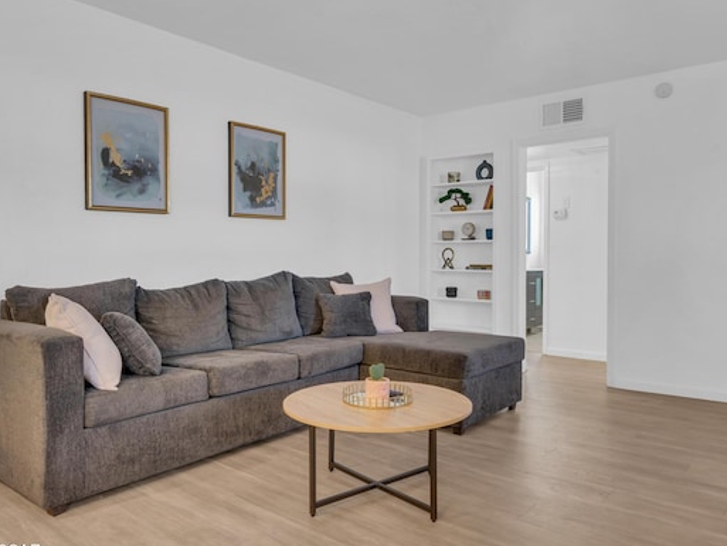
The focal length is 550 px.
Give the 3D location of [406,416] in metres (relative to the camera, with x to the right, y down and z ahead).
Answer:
(0.18, 0.59, 2.25)

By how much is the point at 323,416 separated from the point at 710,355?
3.53m

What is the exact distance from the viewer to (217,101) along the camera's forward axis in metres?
4.06

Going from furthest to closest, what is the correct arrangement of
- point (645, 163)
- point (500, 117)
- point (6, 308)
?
point (500, 117) → point (645, 163) → point (6, 308)

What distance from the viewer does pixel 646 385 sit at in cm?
454

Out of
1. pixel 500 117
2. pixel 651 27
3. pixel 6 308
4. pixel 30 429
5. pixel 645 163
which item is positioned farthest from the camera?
pixel 500 117

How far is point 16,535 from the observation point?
7.04 feet

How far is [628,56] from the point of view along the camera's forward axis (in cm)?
409

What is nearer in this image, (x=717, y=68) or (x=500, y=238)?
(x=717, y=68)

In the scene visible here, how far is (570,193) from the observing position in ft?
20.0

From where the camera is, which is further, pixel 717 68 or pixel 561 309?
pixel 561 309

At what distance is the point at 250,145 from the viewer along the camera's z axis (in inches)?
168

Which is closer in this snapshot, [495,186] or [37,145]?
[37,145]

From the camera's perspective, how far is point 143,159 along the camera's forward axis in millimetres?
3599

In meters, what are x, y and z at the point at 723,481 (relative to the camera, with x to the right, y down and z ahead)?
(1.75, 1.01, 2.64)

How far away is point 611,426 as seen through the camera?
3556mm

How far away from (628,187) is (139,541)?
4358 mm

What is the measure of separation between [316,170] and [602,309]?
3.38 meters

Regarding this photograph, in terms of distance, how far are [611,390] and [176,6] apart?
14.1 feet

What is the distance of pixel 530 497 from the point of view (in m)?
2.47

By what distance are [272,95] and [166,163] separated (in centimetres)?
118

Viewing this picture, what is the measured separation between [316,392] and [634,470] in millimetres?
1673

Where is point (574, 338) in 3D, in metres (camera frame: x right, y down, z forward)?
(2.35, 0.72, 6.07)
